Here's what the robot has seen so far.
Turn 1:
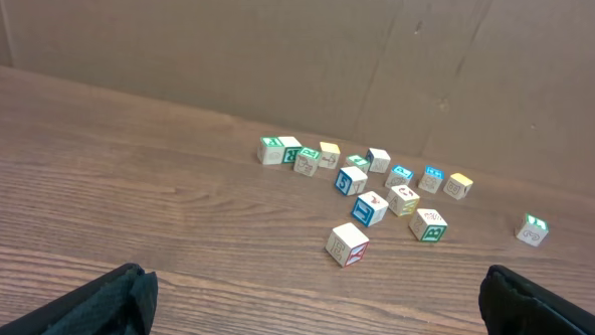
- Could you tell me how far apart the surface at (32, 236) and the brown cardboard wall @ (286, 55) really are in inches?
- 17.4 inches
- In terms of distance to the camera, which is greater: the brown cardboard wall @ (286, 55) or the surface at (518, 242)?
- the brown cardboard wall @ (286, 55)
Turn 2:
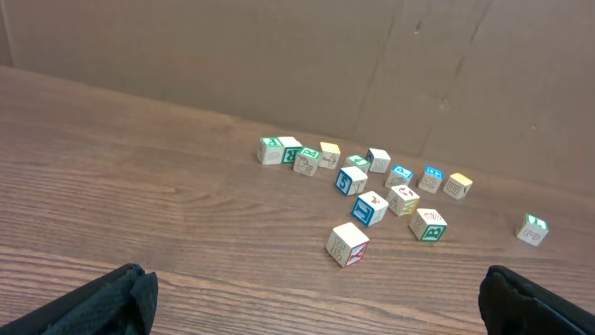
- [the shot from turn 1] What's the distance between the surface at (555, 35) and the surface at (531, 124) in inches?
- 6.5 inches
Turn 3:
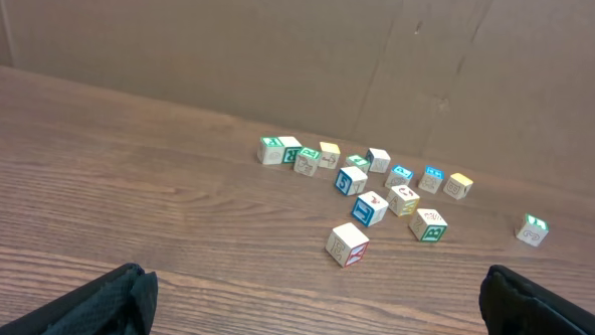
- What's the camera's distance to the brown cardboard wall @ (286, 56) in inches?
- 22.8 inches
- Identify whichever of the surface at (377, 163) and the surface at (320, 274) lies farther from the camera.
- the surface at (377, 163)
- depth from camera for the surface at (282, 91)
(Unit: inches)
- 24.1 inches
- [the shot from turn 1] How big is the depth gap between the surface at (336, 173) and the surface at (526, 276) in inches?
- 4.6 inches
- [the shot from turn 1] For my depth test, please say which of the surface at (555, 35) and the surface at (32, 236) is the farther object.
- the surface at (555, 35)
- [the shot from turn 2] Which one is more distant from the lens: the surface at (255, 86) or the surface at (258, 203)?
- the surface at (255, 86)
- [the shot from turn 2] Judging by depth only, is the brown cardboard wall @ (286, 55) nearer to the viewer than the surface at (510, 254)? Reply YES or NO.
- NO
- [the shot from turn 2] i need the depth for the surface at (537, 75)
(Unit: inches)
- 22.7 inches
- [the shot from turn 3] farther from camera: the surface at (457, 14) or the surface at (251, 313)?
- the surface at (457, 14)
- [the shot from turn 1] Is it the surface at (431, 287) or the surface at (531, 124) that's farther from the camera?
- the surface at (531, 124)
